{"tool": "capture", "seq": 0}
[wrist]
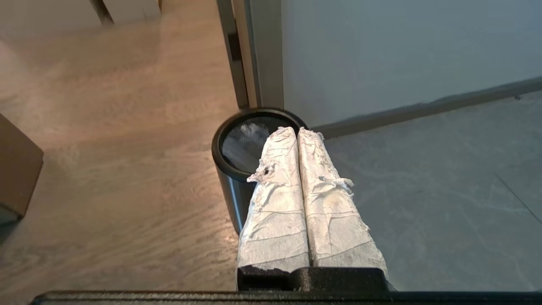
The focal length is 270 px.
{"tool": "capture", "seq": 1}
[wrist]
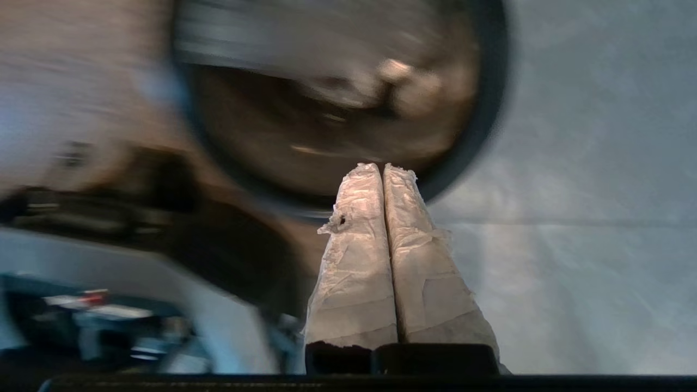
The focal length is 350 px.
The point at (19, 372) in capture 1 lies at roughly 449 millimeters from the camera.
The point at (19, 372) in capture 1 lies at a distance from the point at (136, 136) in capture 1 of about 371 millimeters.
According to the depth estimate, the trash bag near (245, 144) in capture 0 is 644 millimeters from the camera.
